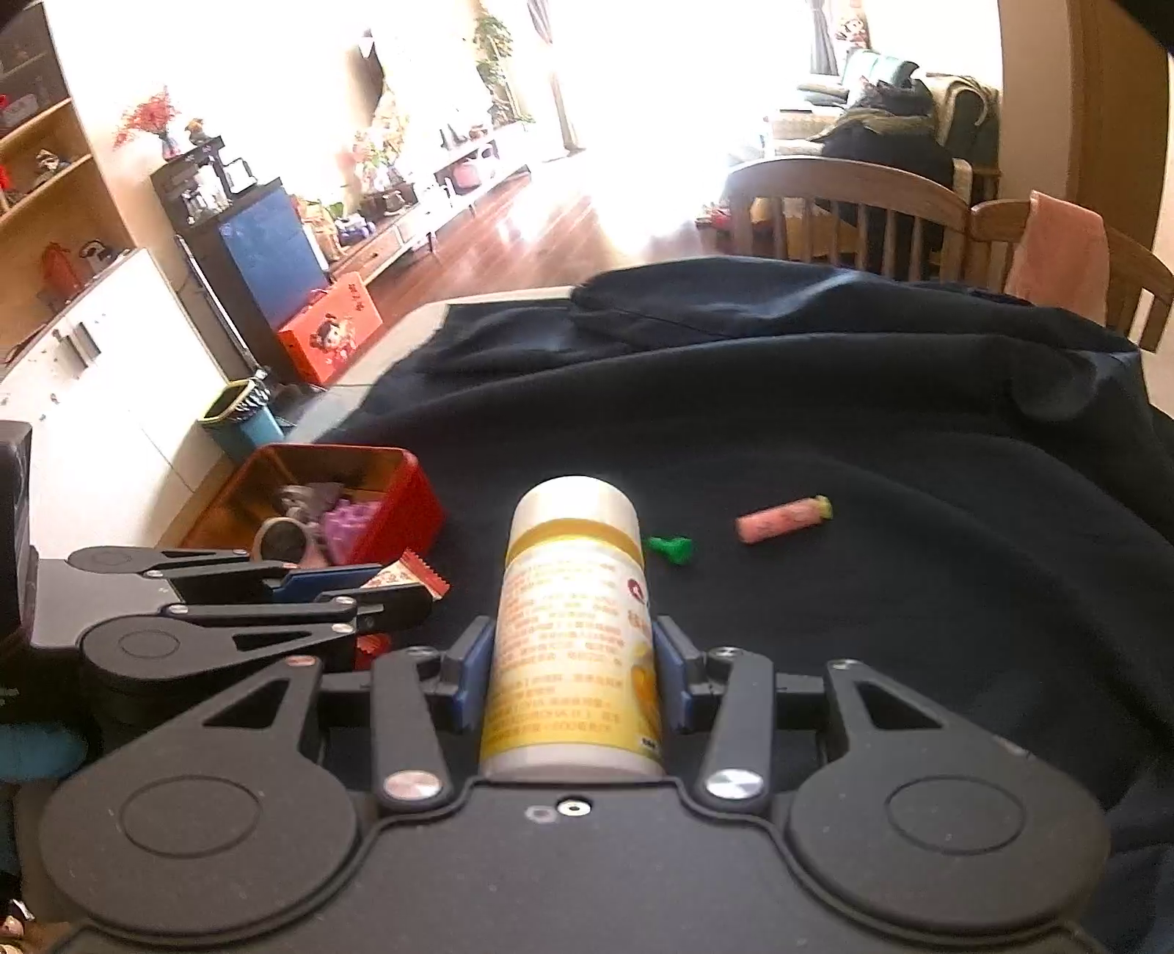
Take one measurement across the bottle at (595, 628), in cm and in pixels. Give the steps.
Actual span ≈ 3.6 cm
Opposite edges: (495, 628), (651, 628)
Apparent span = 651 − 495 = 156 px
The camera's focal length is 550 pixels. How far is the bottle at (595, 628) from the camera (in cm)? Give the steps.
Distance from the camera = focal length × actual span / apparent span = 550 × 3.6 / 156 = 12.7 cm
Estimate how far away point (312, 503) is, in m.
0.404
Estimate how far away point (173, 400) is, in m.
1.615
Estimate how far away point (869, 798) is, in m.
0.050
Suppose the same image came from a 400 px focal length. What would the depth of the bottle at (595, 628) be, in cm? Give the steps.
Distance from the camera = focal length × actual span / apparent span = 400 × 3.6 / 156 = 9.2 cm
